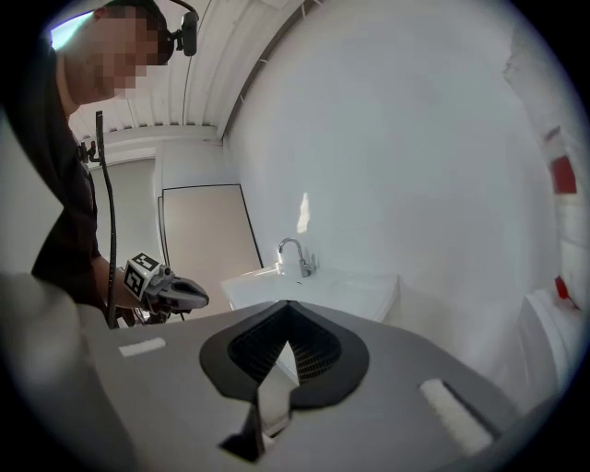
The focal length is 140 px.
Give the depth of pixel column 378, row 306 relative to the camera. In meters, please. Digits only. 0.398
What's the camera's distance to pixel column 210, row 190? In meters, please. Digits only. 1.399
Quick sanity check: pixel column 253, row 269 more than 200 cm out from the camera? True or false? False
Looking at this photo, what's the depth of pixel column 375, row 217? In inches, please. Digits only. 20.5
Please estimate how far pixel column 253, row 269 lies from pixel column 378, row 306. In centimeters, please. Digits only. 126.9
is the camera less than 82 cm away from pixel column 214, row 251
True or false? False
